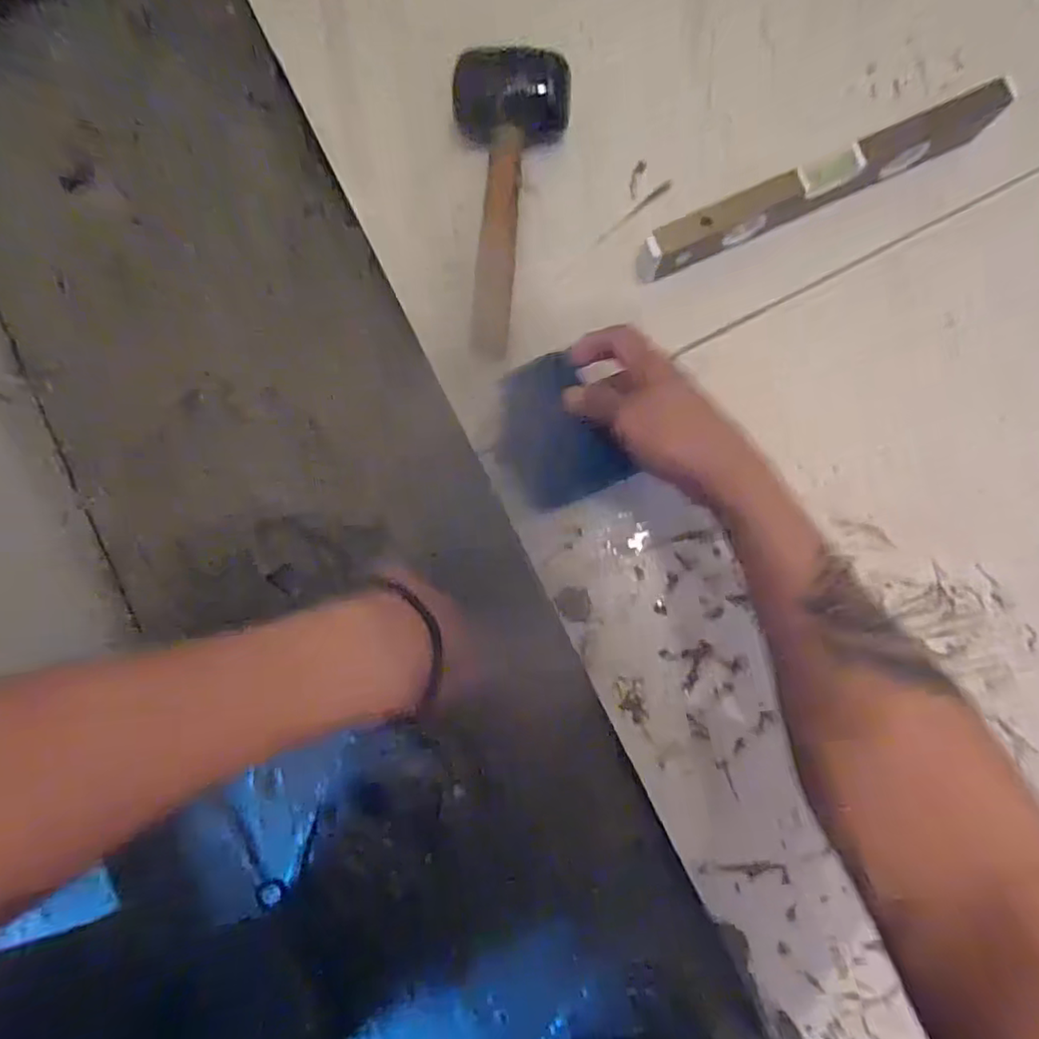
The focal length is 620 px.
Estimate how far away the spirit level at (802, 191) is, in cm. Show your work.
Opposite edges: (635, 264), (1014, 98)
Real size ≈ 33.1 cm
Apparent size = sqrt((1014 - 635)^2 + (264 - 98)^2) = 414 px
Distance = focal length * real size / apparent size = 620 * 33.1 / 414 = 49.6 cm
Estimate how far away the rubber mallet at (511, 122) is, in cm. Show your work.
Opposite edges: (502, 47), (502, 360)
Real size ≈ 25.5 cm
Apparent size = 360 - 47 = 313 px
Distance = focal length * real size / apparent size = 620 * 25.5 / 313 = 50.5 cm
